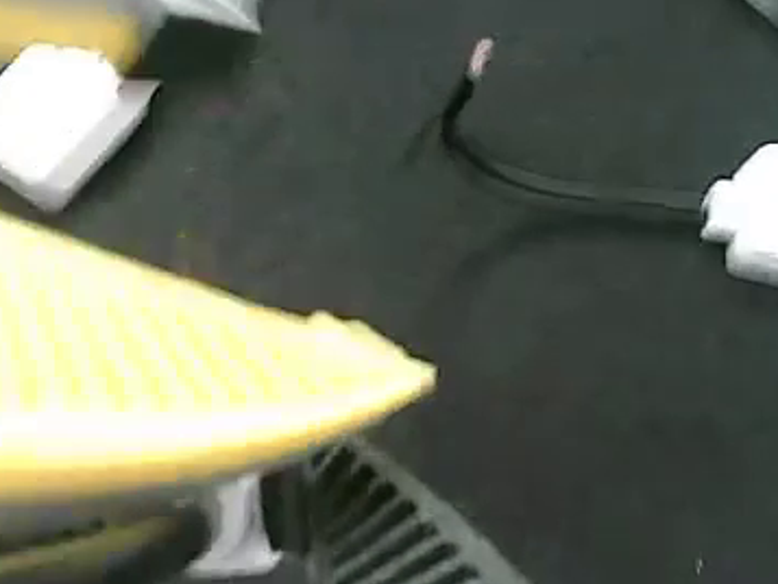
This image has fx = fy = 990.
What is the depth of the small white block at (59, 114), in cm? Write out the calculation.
True size ≈ 3.5 cm
Edge pixels: (9, 66), (108, 160)
Apparent size = √((108 − 9)² + (160 − 66)²) = 137 px
Distance = focal length × true size / apparent size = 990 × 3.5 / 137 = 25.3 cm
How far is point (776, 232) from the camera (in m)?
0.25
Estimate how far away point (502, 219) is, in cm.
26.5
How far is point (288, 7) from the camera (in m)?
0.29
